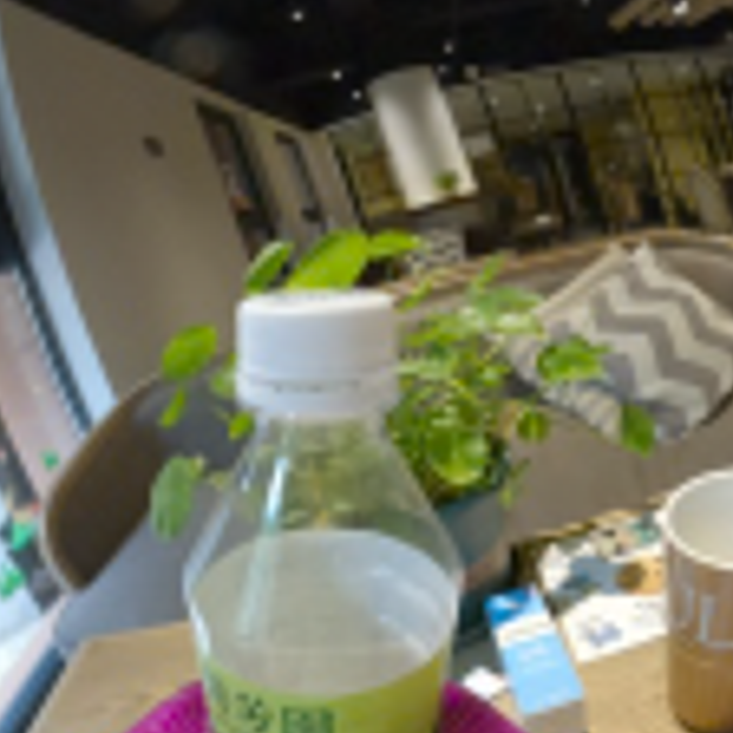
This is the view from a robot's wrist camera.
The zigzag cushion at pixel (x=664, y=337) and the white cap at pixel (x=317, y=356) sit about 1.18 meters from each other.
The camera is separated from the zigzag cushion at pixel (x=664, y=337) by 1.08 meters.
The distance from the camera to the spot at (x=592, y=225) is 5.75 meters.
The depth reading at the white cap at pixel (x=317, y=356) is 0.08 meters.
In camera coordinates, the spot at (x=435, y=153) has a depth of 4.87 meters.
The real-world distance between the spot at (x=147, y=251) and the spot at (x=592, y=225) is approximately 5.01 meters.
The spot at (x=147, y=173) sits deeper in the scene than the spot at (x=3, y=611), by 1.33 meters.
